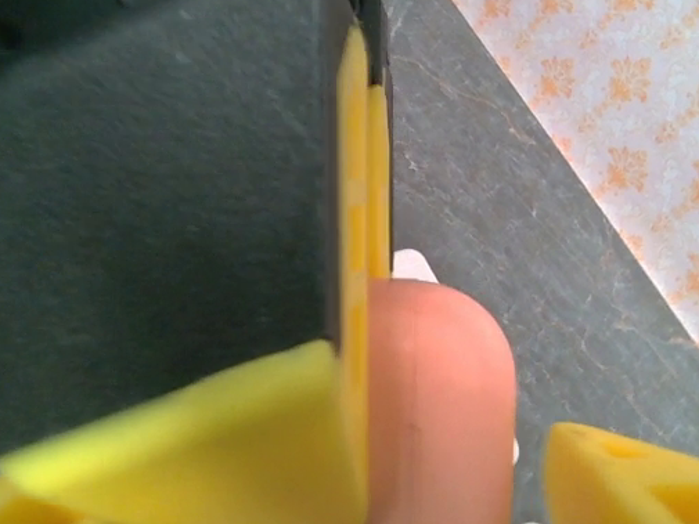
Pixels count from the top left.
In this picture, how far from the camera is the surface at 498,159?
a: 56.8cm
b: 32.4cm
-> a
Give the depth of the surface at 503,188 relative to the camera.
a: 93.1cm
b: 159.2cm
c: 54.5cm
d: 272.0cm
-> c
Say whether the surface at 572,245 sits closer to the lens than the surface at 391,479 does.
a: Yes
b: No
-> b
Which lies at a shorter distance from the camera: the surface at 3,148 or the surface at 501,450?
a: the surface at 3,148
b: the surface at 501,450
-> a
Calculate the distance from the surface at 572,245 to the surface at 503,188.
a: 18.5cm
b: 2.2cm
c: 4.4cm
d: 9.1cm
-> d
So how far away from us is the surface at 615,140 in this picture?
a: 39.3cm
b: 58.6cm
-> b
